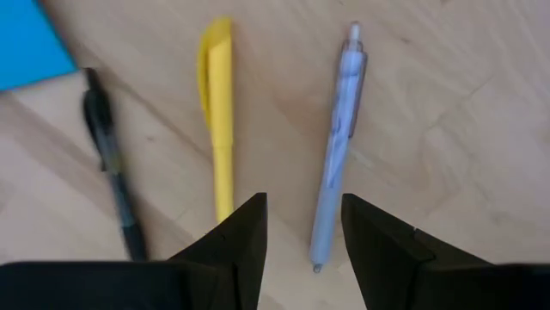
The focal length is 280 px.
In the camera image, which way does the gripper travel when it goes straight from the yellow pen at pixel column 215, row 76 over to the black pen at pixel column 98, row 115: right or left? Left
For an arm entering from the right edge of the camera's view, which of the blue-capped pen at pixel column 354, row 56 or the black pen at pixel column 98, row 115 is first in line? The blue-capped pen
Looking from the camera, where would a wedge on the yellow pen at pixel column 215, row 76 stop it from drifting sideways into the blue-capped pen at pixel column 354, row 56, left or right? Right
